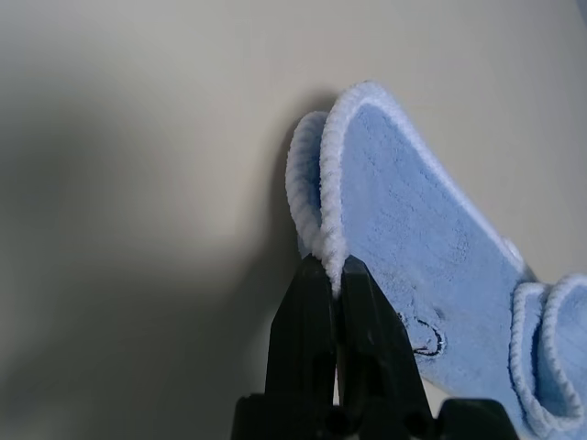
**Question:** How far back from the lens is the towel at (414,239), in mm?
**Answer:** 166 mm

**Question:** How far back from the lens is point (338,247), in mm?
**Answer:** 105 mm

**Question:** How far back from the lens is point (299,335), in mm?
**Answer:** 77 mm

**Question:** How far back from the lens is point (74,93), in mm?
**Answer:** 110 mm

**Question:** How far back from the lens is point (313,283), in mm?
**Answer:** 92 mm

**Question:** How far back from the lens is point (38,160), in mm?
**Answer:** 104 mm

